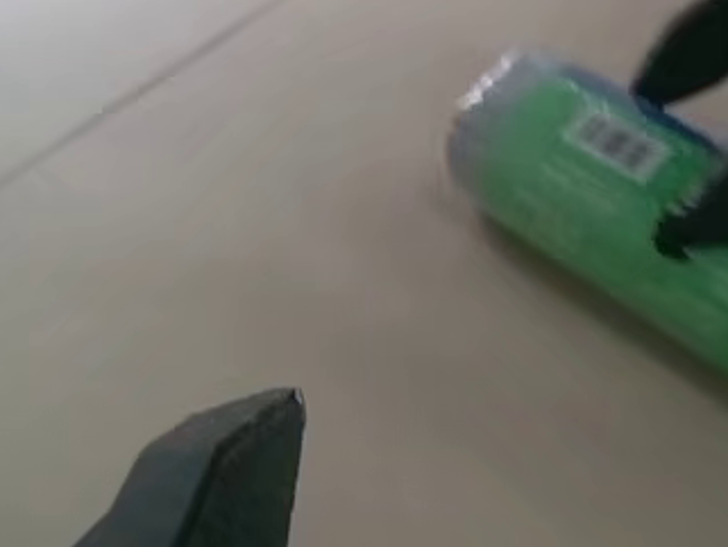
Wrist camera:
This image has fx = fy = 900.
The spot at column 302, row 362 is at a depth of 26.3 cm.
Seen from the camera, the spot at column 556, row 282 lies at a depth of 28.7 cm.
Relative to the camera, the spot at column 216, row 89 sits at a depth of 37.1 cm.
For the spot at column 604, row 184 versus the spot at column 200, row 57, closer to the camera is the spot at column 604, row 184.
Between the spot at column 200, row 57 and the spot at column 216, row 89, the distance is 2.7 cm.
